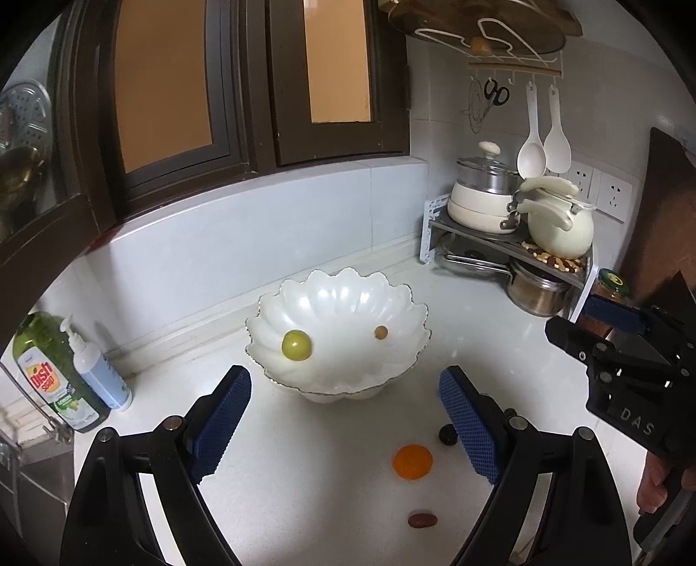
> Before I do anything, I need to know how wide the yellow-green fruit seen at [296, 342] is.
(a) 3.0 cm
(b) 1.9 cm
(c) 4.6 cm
c
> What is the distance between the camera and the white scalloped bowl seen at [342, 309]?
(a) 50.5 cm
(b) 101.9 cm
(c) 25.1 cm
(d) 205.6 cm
a
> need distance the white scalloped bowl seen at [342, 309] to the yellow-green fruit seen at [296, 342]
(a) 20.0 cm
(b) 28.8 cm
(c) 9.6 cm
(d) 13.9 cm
d
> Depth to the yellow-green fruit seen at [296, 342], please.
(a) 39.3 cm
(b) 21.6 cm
a
